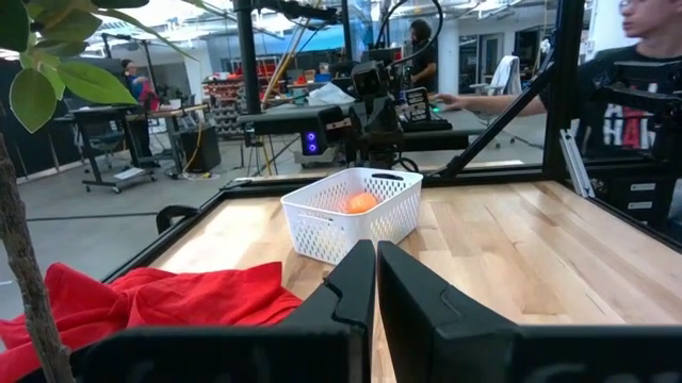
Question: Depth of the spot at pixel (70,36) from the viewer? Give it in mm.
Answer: 156 millimeters

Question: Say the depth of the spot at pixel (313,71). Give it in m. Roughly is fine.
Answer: 4.66 meters

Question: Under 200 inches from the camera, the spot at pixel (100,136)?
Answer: Yes

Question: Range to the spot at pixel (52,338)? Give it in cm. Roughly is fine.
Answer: 15 centimeters

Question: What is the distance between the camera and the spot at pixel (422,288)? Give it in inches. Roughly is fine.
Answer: 3 inches

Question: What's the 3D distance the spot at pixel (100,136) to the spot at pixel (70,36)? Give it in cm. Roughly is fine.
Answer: 427 centimeters

